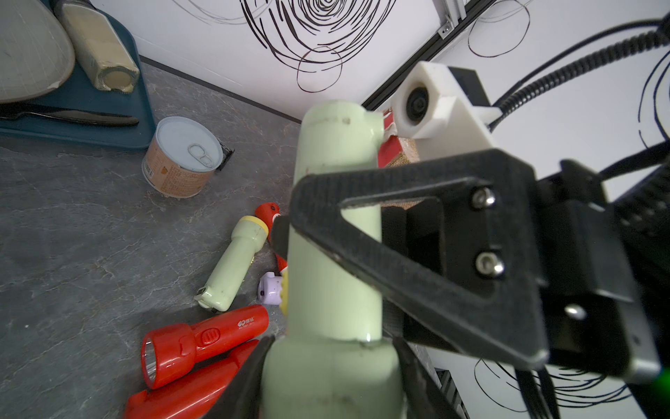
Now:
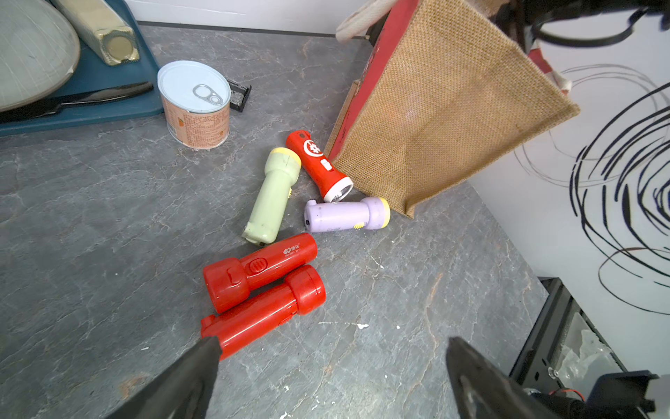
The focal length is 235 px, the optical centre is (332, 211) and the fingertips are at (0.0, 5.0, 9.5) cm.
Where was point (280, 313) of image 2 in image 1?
[220, 393]
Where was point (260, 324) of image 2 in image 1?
[197, 405]
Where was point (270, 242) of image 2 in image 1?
[223, 310]
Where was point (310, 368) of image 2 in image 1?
out of view
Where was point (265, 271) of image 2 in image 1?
[215, 343]
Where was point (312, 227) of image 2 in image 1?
[266, 299]
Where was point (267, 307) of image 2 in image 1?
[209, 385]
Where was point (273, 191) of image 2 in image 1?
[238, 258]
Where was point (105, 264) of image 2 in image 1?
[16, 311]
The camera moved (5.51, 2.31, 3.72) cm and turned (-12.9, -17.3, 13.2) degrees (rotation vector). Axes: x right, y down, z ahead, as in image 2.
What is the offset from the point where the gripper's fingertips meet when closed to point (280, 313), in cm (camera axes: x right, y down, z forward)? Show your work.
Match in image 1: (220, 393)
Lens distortion: small
Corrected for the turn = (220, 393) rotated by (12.9, 17.3, -13.2) degrees = (336, 321)
Disparity in x = 336 − 280 = 56 px
Pixels from centre = 336 − 332 = 4 px
Depth = (focal length × move right − pixels from centre × move ahead) ÷ disparity = (235 × 5.51 − 4 × 3.72) ÷ 56 = (1294.85 − 14.88) ÷ 56 = 1279.97 ÷ 56 = 22.9 cm
Right of the camera ≈ -5.1 cm
Down from the camera ≈ 9.2 cm
Offset = (right, down, depth) − fingertips = (-5.1, 9.2, 22.9) − (0.0, 5.0, 9.5) = (-5.1, 4.2, 13.4) cm
Would the fingertips close on that exact spot? no
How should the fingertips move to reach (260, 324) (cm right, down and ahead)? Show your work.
Match in image 1: (197, 405)
Lens distortion: small
Corrected for the turn = (197, 405) rotated by (12.9, 17.3, -13.2) degrees = (322, 330)
Disparity in x = 322 − 260 = 62 px
Pixels from centre = 322 − 332 = -10 px
Depth = (focal length × move right − pixels from centre × move ahead) ÷ disparity = (235 × 5.51 − (-10) × 3.72) ÷ 62 = (1294.85 − (-37.2)) ÷ 62 = 1332.05 ÷ 62 = 21.5 cm
Right of the camera ≈ -6.6 cm
Down from the camera ≈ 9.7 cm
Offset = (right, down, depth) − fingertips = (-6.6, 9.7, 21.5) − (0.0, 5.0, 9.5) = (-6.6, 4.7, 12.0) cm
Would the fingertips close on that exact spot? no
